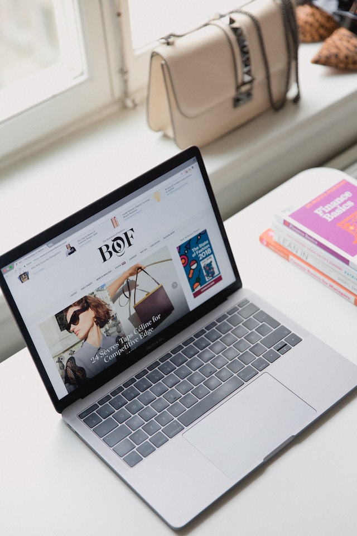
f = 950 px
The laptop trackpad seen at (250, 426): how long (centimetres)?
12.8

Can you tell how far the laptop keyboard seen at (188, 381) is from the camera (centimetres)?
113.8

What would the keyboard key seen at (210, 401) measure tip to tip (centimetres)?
8.5

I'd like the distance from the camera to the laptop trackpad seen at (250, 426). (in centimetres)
109.0

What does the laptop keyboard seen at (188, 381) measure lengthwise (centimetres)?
25.3

